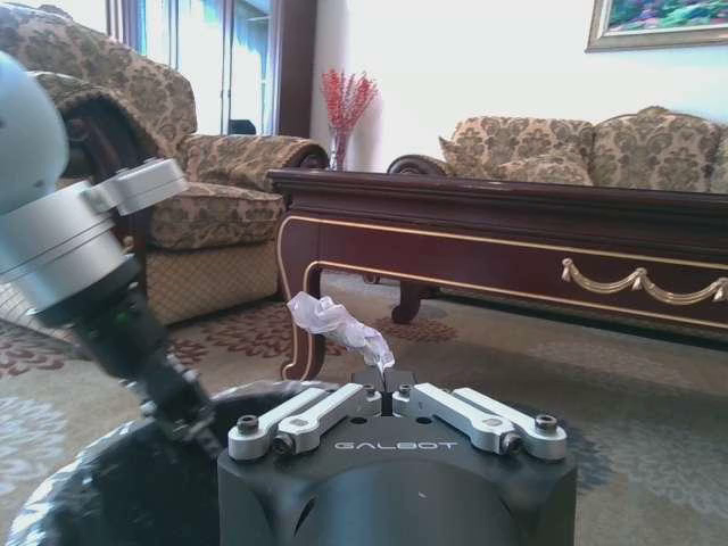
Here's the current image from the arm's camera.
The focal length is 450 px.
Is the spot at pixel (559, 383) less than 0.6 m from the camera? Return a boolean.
False

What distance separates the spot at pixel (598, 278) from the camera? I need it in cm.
75.1 cm.

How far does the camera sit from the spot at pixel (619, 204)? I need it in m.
0.697 m.

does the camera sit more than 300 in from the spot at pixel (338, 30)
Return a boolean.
False

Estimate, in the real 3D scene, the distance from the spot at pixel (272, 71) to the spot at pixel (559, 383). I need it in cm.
260.0 cm.

